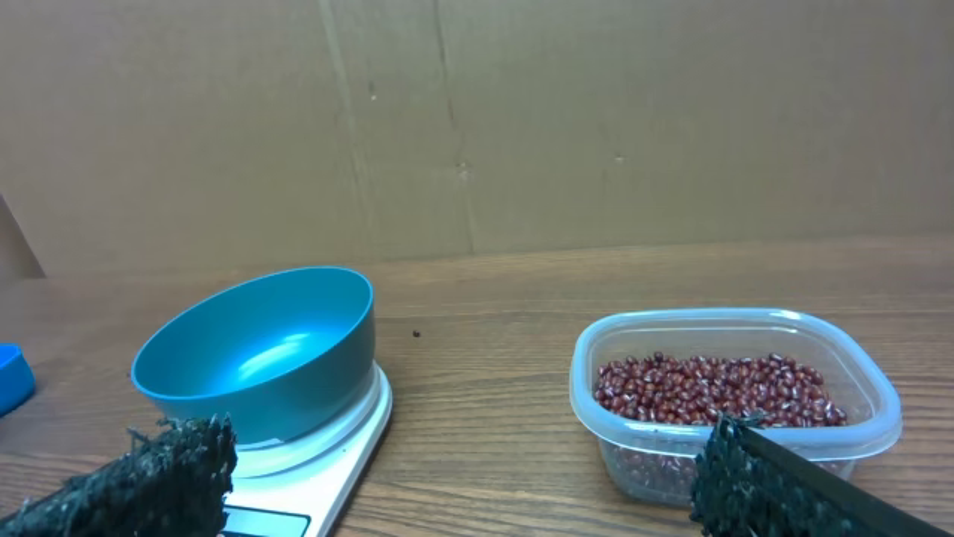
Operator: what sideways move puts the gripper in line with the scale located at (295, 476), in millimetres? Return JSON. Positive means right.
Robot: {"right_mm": -116}
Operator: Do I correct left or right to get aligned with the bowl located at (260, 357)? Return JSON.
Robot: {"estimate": "left"}
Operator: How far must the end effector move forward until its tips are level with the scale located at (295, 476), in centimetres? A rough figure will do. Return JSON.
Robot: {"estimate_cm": 15}
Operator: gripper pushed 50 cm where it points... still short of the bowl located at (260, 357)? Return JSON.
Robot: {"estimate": false}
